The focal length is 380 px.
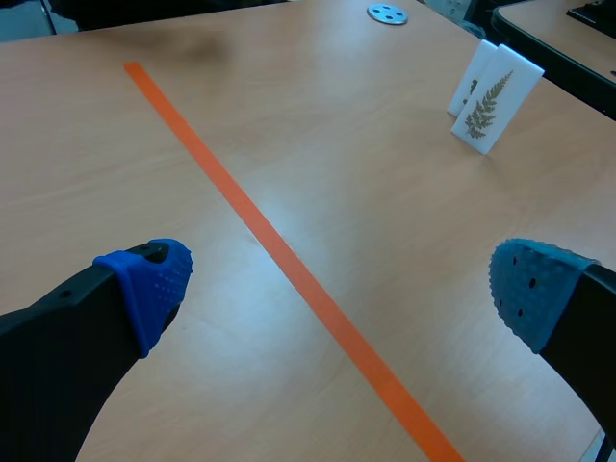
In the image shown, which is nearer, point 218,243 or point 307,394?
point 307,394

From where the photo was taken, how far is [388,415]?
0.267 m

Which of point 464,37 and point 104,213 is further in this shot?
point 464,37

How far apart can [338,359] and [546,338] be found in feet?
0.682

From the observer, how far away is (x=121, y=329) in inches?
3.36

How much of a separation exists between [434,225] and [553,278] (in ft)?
0.982

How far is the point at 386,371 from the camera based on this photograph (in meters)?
0.285

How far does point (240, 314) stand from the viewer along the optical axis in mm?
293

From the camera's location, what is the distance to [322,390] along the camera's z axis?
0.270 meters

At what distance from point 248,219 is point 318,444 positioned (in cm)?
19.1

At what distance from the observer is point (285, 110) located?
1.454ft

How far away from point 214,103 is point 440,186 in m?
0.270

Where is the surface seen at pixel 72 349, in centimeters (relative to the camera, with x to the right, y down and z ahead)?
(-4.5, 2.1, 7.1)

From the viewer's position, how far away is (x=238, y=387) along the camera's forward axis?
0.262 m

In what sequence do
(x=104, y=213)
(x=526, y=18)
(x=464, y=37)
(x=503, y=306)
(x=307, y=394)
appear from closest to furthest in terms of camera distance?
(x=503, y=306) → (x=307, y=394) → (x=104, y=213) → (x=464, y=37) → (x=526, y=18)

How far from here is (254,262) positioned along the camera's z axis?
321 millimetres

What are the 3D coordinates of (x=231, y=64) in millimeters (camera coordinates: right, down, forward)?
(-102, -222, 479)

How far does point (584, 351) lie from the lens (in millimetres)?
82

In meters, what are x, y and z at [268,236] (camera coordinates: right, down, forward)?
(-0.039, -0.002, 0.338)

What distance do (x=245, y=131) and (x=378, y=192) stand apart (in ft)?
0.519

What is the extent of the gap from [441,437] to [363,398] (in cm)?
6.0

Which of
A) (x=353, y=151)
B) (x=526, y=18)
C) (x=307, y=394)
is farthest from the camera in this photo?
(x=526, y=18)

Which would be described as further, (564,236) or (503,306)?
(564,236)
